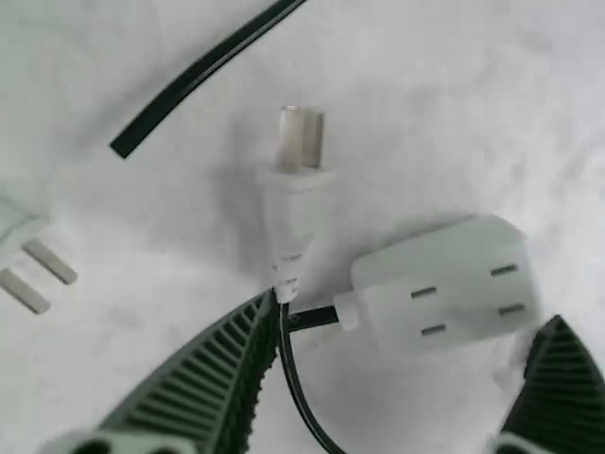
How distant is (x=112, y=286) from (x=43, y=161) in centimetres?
4.0

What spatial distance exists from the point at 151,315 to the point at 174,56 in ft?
0.25

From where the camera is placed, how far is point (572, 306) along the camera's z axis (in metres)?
0.14

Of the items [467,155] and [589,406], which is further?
[467,155]

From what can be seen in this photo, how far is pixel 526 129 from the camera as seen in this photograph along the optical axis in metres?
0.12

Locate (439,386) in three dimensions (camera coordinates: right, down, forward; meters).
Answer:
(0.051, 0.057, 0.150)

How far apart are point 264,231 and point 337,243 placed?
2.3 centimetres

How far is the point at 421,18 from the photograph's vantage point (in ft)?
0.36

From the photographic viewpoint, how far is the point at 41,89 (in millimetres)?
109

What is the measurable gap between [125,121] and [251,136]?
0.03m

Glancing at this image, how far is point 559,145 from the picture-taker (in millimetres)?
123

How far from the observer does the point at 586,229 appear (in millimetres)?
132

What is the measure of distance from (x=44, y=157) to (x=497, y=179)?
0.414 feet

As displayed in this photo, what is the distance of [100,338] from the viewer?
13.3cm

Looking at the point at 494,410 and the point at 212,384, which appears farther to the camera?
the point at 494,410

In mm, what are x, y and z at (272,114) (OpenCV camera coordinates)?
(-6, -29, 115)

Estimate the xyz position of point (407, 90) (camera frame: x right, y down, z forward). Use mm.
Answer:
(31, -36, 116)

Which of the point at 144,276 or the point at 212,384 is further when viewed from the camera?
the point at 144,276

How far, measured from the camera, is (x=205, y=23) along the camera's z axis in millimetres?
107

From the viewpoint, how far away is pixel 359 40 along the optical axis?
111 millimetres

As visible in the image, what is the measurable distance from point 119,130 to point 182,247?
36 mm
